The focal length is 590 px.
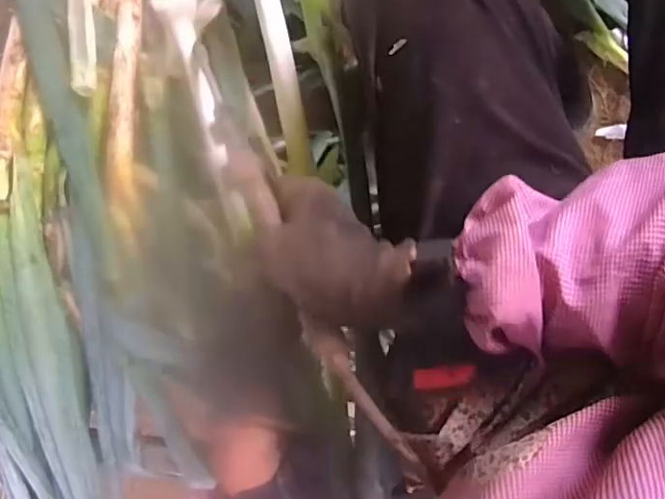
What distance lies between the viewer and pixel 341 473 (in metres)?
0.476

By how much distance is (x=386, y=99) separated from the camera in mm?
371

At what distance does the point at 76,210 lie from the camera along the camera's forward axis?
1.754ft

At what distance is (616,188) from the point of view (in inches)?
12.84

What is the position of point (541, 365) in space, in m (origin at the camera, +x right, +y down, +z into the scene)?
(0.128, 0.072, 0.337)

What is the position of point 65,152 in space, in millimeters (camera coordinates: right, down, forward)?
(-251, -88, 511)

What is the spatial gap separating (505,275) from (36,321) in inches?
17.39

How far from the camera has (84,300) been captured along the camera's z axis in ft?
1.845

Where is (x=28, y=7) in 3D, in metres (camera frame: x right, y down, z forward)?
(-0.282, -0.224, 0.466)

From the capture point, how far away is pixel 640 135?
0.439m

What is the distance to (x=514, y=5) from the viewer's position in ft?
1.159

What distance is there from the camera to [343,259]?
35.2 centimetres

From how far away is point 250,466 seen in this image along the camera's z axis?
0.416m
